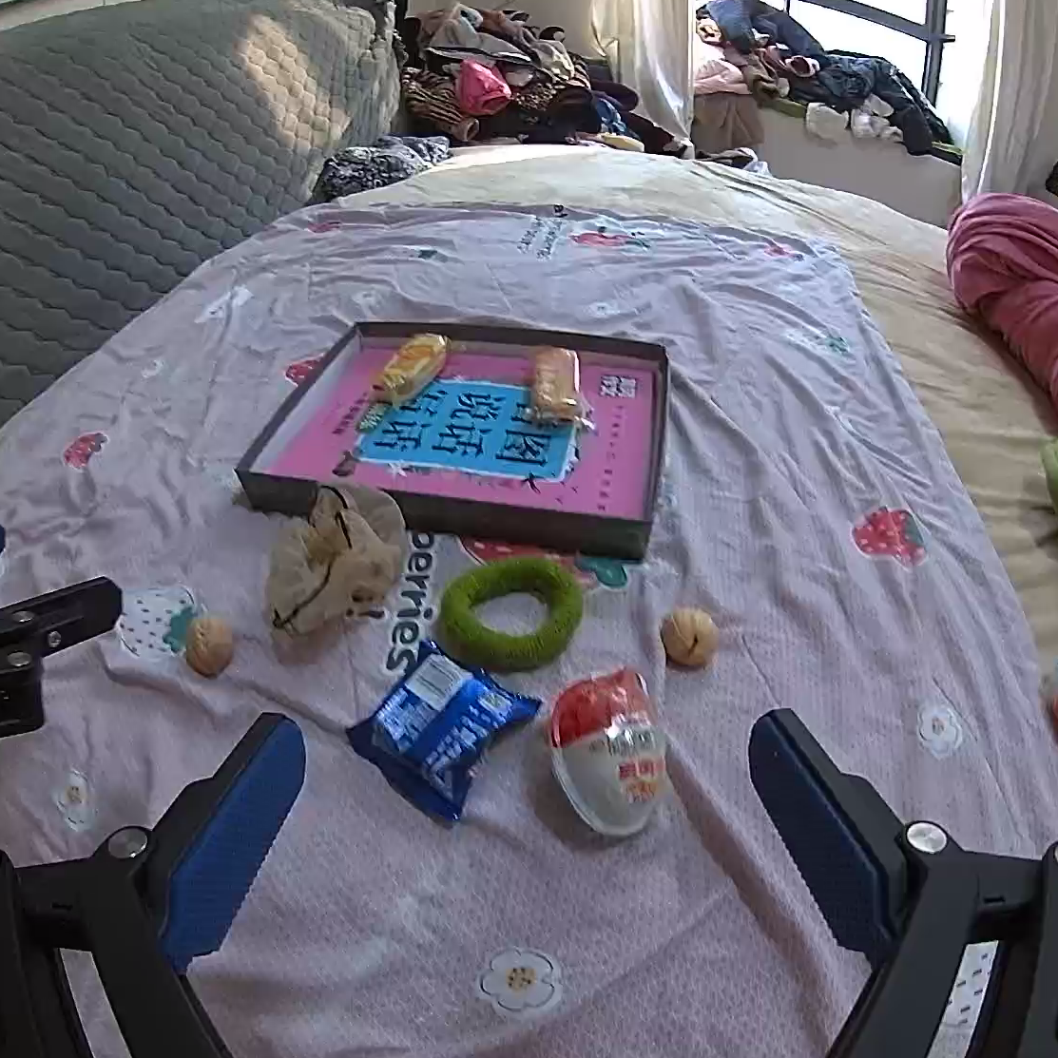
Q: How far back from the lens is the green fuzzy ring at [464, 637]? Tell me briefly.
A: That's 11.9 inches.
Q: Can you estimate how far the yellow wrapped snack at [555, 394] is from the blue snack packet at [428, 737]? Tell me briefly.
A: I'd say 11.4 inches.
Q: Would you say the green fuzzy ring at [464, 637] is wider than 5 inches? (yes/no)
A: no
